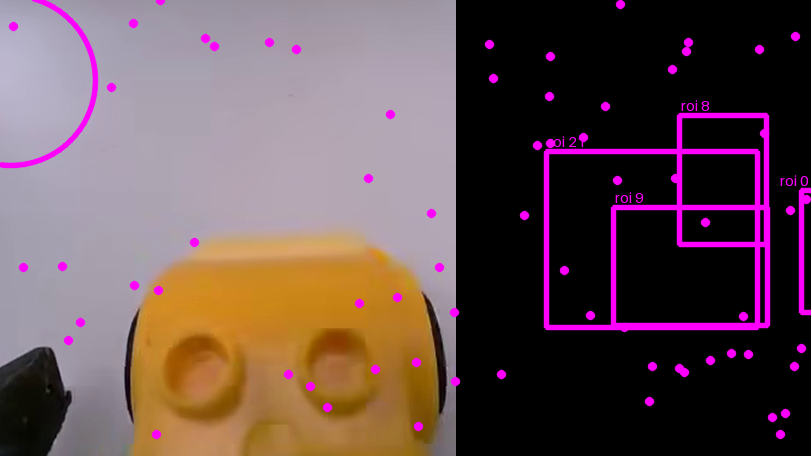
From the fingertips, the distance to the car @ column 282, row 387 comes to 20 millimeters.
